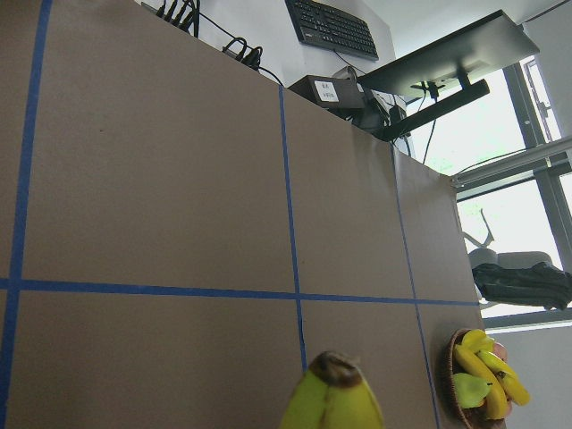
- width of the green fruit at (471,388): 2.8 in
